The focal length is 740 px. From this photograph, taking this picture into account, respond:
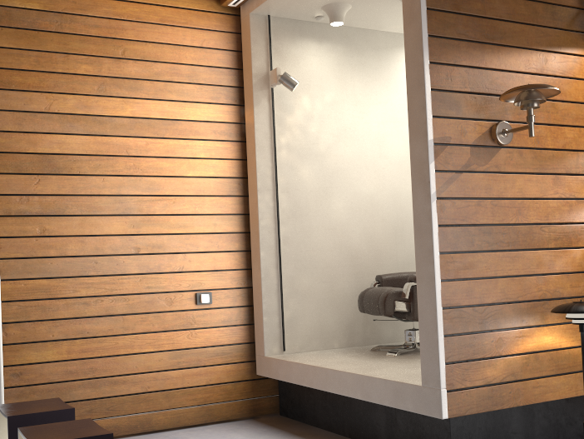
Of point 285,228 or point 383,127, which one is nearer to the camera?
point 285,228

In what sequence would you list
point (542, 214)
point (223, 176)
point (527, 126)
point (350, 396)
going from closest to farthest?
point (527, 126)
point (542, 214)
point (350, 396)
point (223, 176)

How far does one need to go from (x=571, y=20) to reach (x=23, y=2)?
334 centimetres

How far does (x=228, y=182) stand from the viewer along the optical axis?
17.5 feet

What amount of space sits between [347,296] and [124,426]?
187 cm

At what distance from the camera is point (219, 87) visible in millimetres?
5370

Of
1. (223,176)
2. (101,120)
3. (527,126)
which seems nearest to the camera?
(527,126)

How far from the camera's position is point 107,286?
4.85 meters

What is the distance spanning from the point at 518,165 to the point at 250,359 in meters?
2.42

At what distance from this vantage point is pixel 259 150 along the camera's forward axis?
17.3ft

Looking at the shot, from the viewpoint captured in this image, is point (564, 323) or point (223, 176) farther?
point (223, 176)

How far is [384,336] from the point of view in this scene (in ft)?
18.7

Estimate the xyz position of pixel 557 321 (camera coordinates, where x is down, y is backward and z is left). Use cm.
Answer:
(54, -397, -142)

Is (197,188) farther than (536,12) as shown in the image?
Yes

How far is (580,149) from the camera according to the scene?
4157 mm

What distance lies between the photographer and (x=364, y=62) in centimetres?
580

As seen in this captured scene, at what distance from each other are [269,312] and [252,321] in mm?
199

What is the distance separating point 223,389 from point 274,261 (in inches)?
38.8

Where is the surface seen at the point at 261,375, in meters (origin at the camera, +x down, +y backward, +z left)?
(1.11, -5.22, 0.22)

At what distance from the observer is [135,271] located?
4953mm

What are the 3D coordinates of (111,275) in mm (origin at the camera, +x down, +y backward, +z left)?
(374, -4894, 1209)

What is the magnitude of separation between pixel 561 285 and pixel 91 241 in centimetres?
290

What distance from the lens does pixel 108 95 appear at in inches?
195
